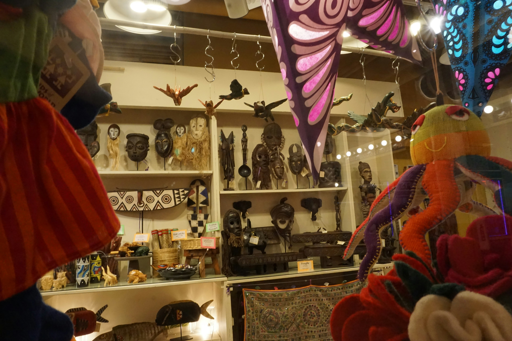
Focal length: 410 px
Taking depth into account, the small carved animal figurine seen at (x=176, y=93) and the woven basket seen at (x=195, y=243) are ninety-seven centimetres apart.
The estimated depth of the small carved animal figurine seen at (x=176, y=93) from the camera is two hundred forty-five centimetres.
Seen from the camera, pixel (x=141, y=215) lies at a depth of two hundred eighty-eight centimetres.
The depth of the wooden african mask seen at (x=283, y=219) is two hundred ninety-four centimetres.
